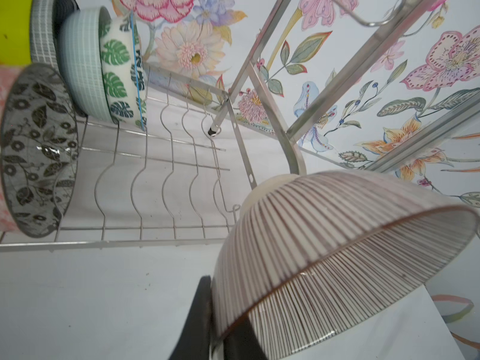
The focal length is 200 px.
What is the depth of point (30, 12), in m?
0.161
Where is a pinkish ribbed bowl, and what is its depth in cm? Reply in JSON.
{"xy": [337, 243], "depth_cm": 5.1}
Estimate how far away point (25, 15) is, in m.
0.160
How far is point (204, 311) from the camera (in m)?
0.071
